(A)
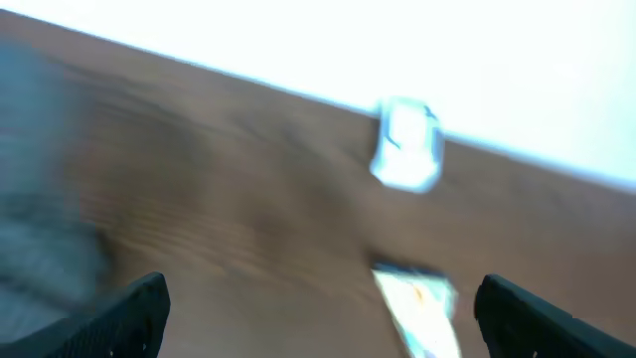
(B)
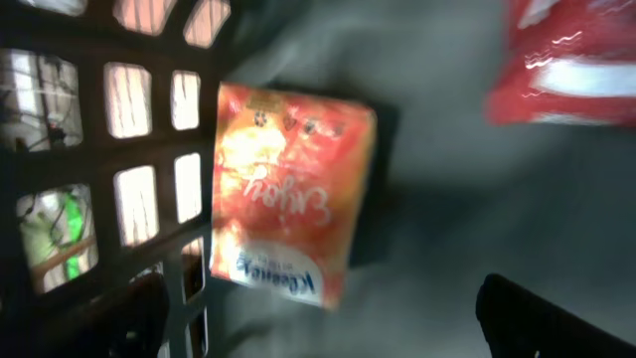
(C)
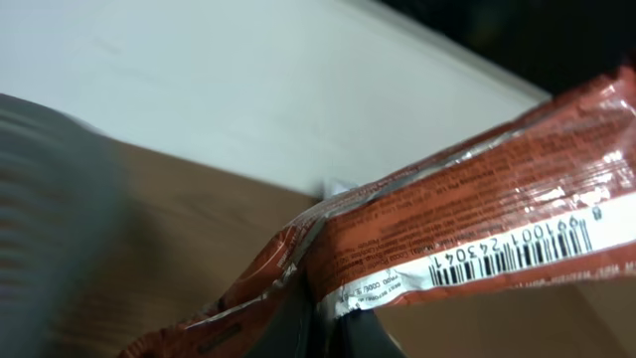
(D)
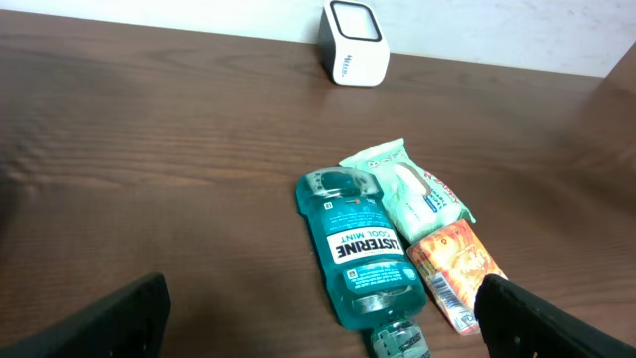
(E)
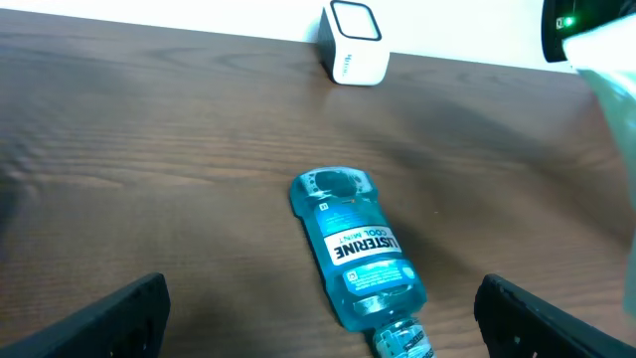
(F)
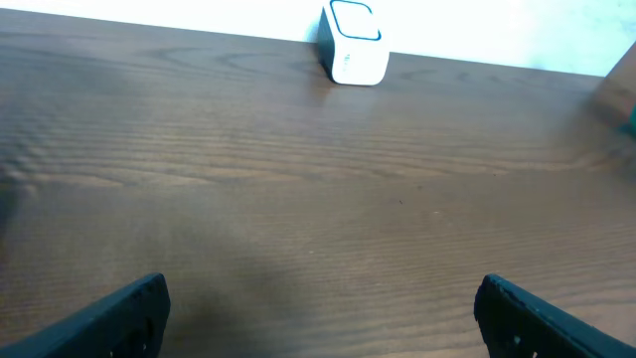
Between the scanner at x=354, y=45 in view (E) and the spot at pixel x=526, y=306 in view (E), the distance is 44.4 cm.
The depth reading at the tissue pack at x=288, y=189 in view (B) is 10.5 cm.
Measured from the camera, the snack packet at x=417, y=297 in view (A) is 42.4 cm away.
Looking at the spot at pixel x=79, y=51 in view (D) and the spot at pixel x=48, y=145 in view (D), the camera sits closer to the spot at pixel x=48, y=145 in view (D).
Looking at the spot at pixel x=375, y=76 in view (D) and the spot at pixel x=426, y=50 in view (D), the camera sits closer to the spot at pixel x=375, y=76 in view (D).
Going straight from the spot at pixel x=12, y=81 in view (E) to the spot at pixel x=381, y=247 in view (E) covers 41.5 cm.
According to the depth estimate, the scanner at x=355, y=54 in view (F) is 46.1 cm from the camera.
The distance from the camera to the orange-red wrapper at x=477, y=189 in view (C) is 6.9 cm.
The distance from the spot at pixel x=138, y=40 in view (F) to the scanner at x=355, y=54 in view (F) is 31.3 cm.
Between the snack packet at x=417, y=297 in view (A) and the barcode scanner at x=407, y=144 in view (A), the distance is 22.3 cm.
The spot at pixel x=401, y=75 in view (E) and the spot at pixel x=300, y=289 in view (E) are 45.4 cm apart.
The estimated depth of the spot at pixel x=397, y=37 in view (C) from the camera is 50.4 cm.
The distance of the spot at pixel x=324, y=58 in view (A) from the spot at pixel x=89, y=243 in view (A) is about 41.9 cm.
